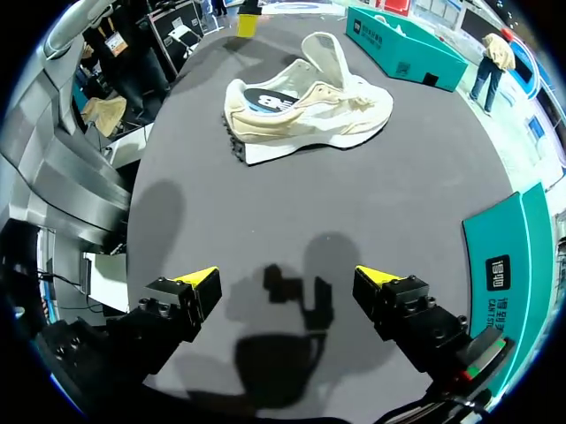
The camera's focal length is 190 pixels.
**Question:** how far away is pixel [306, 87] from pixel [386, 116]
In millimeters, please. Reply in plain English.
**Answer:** Taking depth into account, pixel [386, 116] and pixel [306, 87] are 141 mm apart.

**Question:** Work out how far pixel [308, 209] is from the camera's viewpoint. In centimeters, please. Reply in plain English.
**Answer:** Measured from the camera, pixel [308, 209] is 25 cm away.

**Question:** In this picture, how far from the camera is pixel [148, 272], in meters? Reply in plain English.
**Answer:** From where the picture was taken, pixel [148, 272] is about 0.23 m away.

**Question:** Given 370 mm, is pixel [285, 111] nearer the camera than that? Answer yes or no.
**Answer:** Yes.

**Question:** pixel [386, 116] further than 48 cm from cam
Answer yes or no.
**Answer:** No.

